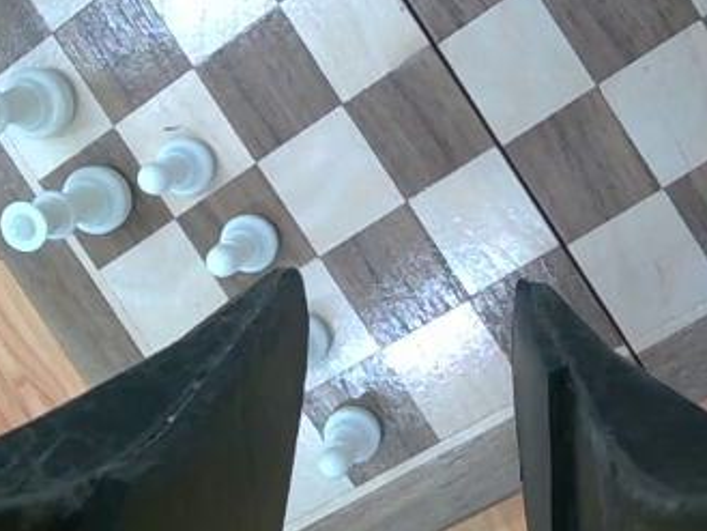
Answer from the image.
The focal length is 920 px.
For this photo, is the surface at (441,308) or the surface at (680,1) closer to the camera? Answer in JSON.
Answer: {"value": "surface at (680,1)"}
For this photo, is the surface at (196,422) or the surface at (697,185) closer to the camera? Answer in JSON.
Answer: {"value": "surface at (196,422)"}
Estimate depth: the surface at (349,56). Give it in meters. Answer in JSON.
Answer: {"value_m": 0.237}
